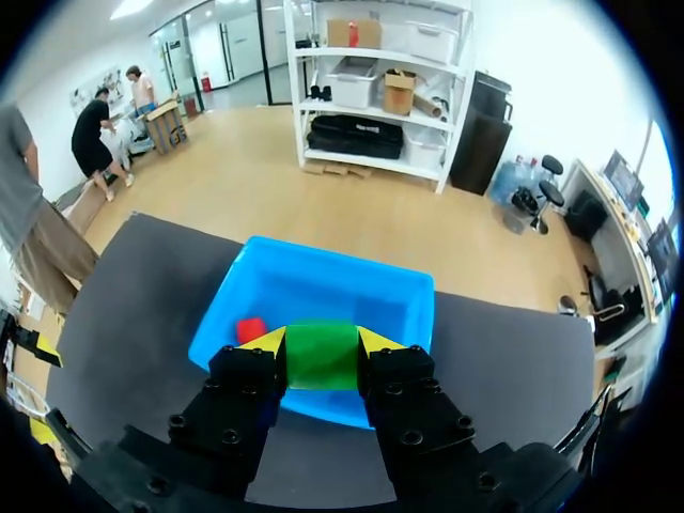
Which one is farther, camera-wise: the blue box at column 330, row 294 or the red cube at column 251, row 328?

The blue box, it's more distant.

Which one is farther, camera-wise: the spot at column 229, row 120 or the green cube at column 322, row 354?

The spot at column 229, row 120, it's more distant.

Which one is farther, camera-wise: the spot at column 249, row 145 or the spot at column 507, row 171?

The spot at column 249, row 145, it's more distant.

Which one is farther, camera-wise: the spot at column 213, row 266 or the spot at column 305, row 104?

The spot at column 305, row 104, it's more distant.

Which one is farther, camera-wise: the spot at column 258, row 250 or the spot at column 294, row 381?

The spot at column 258, row 250, it's more distant.

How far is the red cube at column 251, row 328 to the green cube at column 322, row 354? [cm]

That's roughly 17.1 centimetres.

